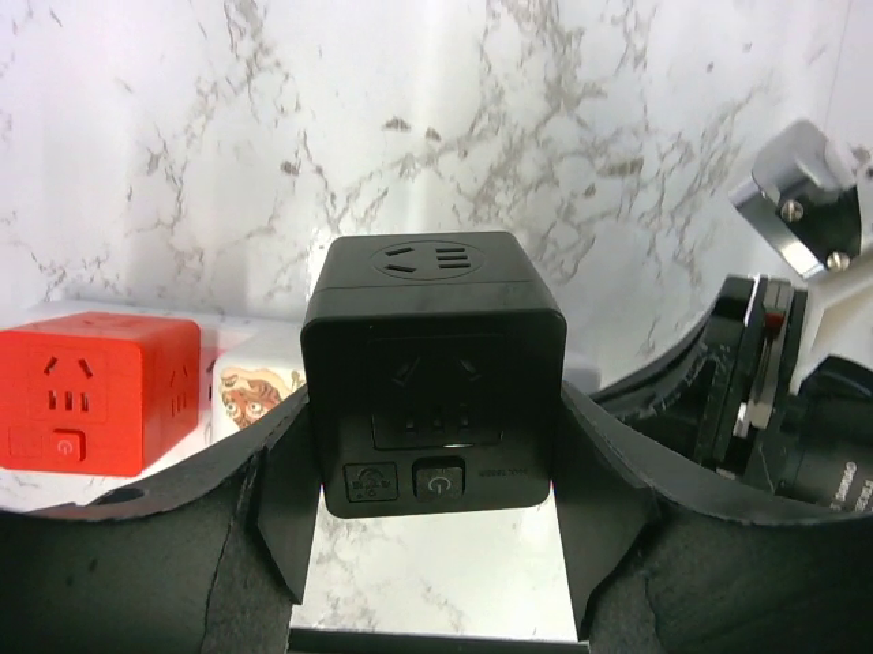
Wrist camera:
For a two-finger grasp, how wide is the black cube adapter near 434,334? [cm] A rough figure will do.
Approximately 6 cm.
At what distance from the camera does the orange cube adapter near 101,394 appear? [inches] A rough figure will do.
Approximately 8 in.
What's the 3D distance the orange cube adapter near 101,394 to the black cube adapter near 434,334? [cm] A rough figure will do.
Approximately 17 cm.
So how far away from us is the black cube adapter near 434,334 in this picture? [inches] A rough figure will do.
Approximately 5 in.
